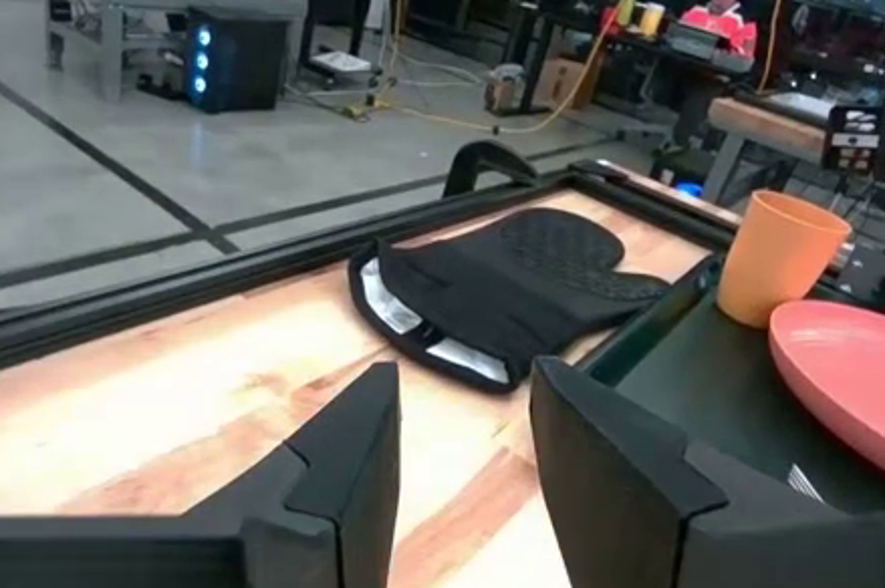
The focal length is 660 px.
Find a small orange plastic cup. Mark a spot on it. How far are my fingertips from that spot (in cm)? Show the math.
Where the fingertips would meet: at (464, 389), depth ≈ 11.0 cm
Small orange plastic cup: at (789, 240), depth ≈ 52.1 cm
Ahead = object depth - fingertip depth = 52.1 - 11.0 = 41.1 cm
Right of the fingertips ≈ 30.0 cm
Down from the fingertips ≈ -4.7 cm
Distance = √(ahead² + right² + down²) = √(41.1² + 30.0² + (-4.7)²) = 51.1 cm
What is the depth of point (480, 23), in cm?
605.1
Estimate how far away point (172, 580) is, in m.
0.036
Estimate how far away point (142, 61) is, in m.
3.610
